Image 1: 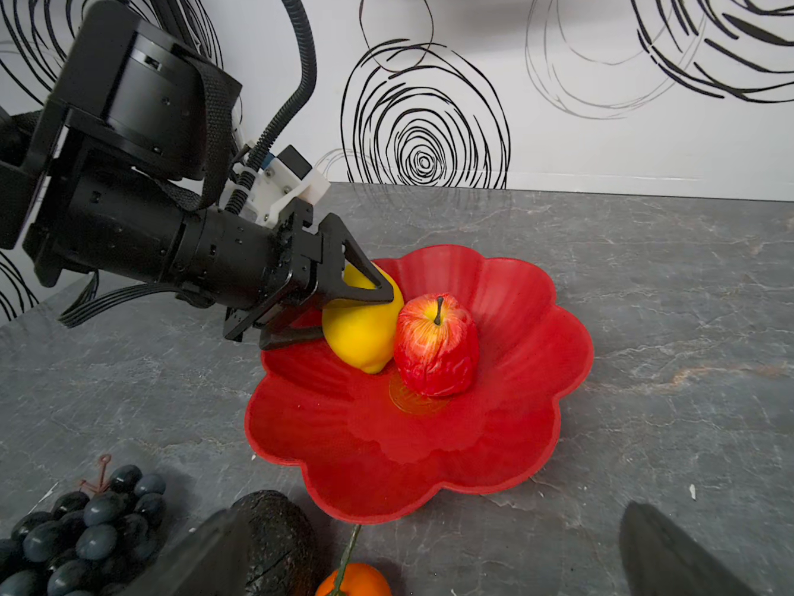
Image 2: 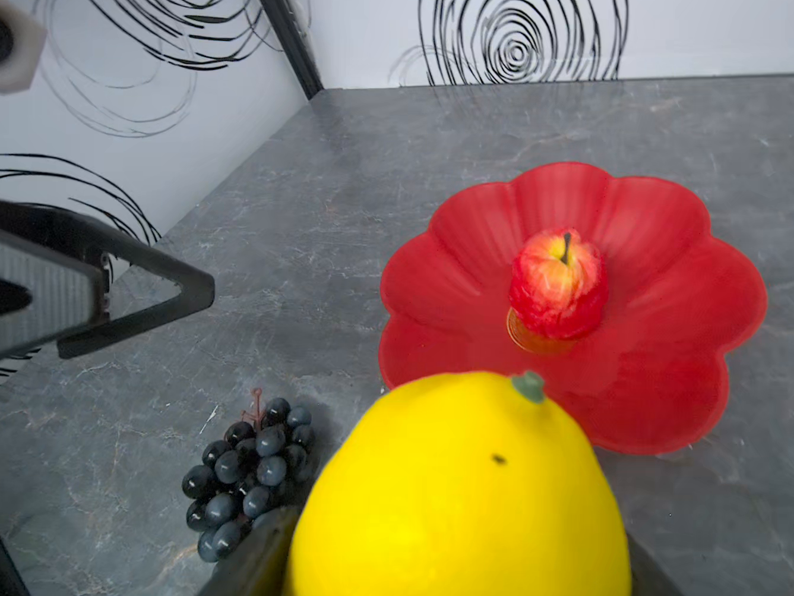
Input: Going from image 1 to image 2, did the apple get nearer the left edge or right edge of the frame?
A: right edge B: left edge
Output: A: right edge
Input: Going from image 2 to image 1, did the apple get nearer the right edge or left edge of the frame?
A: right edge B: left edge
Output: B: left edge
